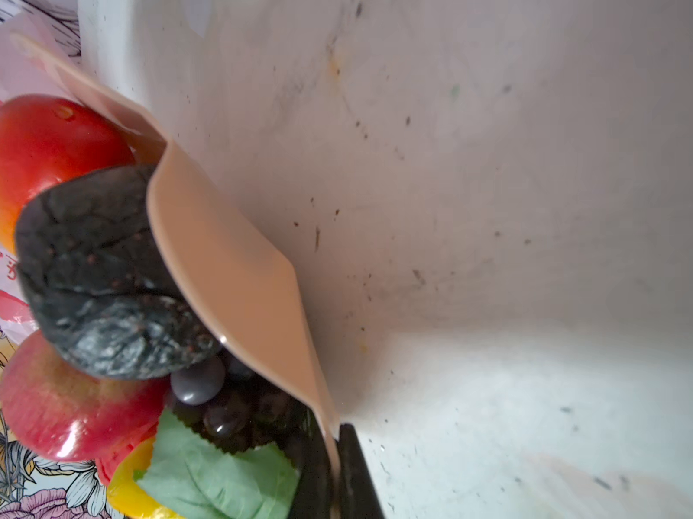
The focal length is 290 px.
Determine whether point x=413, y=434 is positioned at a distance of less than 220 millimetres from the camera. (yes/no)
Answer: Yes
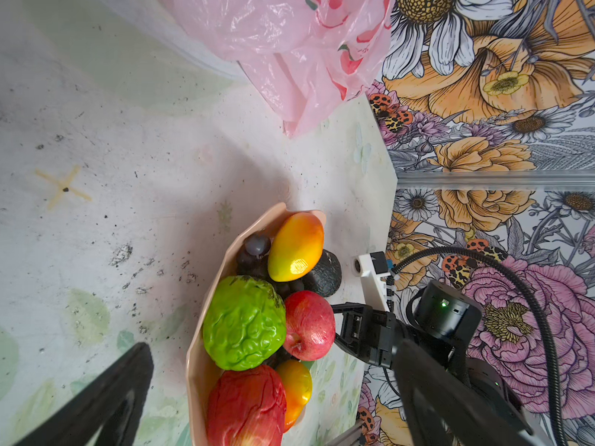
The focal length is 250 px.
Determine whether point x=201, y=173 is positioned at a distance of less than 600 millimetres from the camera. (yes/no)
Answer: Yes
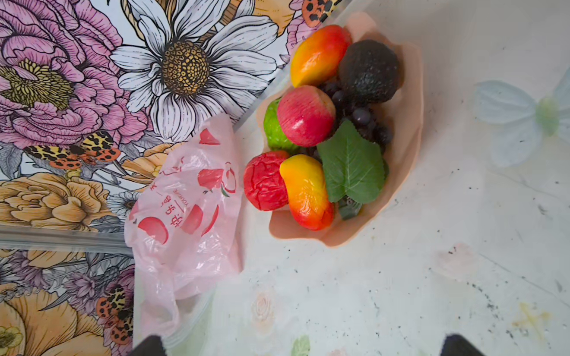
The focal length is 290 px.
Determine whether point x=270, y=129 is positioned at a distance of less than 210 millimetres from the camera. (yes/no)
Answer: No
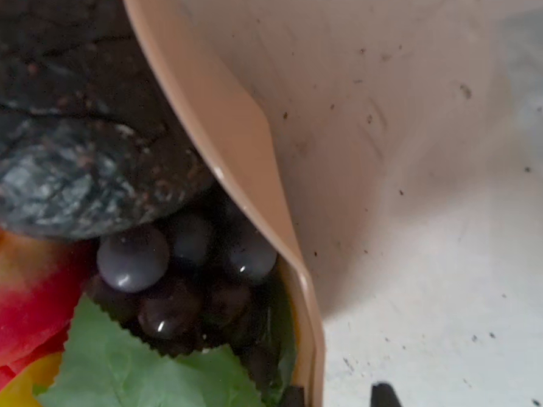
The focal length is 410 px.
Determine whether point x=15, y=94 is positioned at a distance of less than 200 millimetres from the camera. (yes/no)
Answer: Yes
